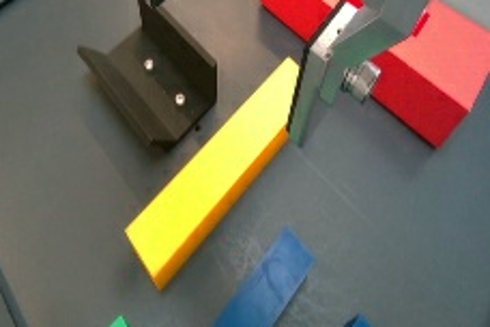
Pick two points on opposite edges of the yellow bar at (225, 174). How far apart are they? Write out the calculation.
Real span: about 5.1 cm
Endpoints: (198, 151), (244, 190)
Span in the image = sqrt((244 - 198)^2 + (190 - 151)^2) = 60 px
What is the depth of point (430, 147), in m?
0.335
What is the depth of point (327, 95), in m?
0.128
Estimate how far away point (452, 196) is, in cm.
31.3
